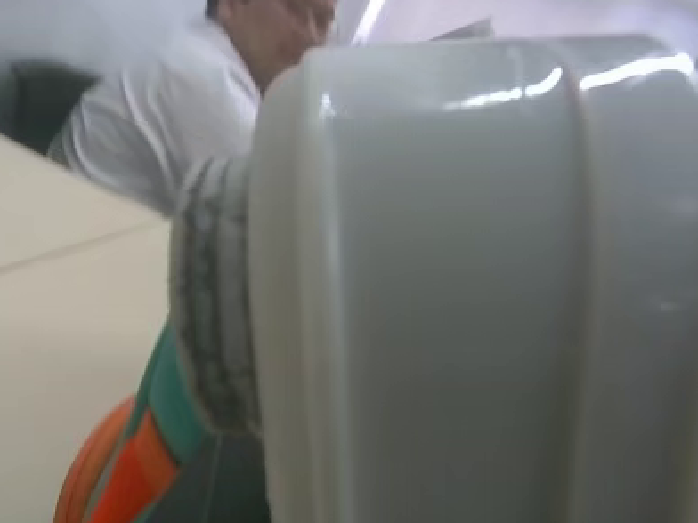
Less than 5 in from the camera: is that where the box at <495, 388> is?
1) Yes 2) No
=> 1) Yes
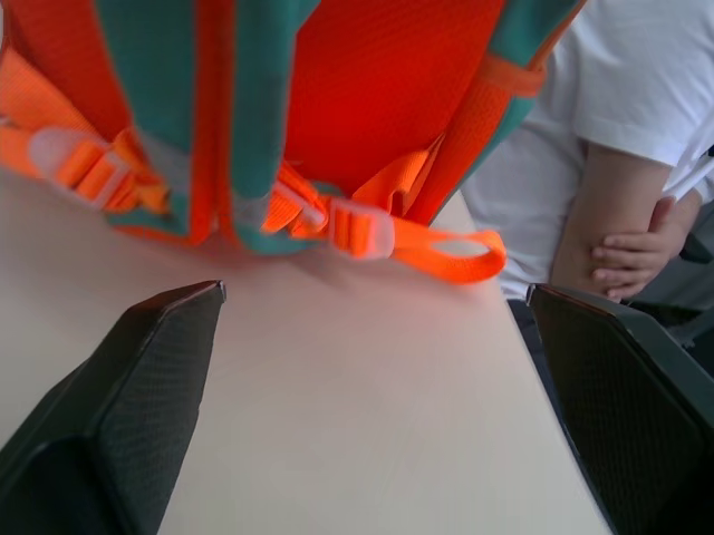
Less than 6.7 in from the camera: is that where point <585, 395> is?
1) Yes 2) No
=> 1) Yes
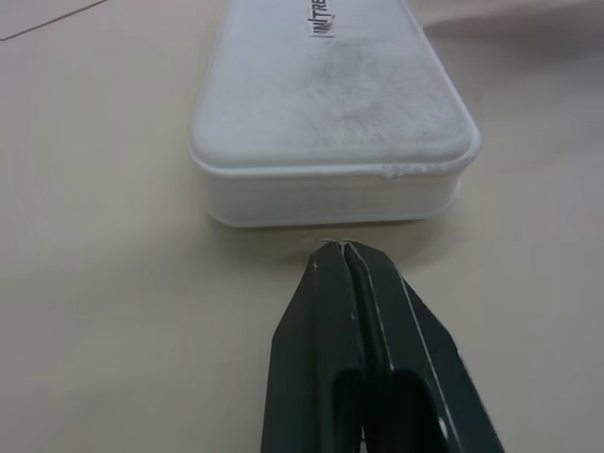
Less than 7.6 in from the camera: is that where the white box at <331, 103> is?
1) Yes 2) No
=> 1) Yes
